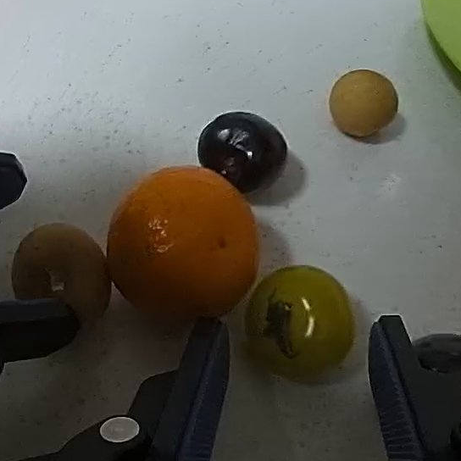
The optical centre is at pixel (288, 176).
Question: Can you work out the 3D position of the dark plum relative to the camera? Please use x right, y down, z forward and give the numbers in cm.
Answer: (-1.7, -1.2, 15.7)

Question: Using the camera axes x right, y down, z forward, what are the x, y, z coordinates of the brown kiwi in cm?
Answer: (-5.6, 2.0, 11.3)

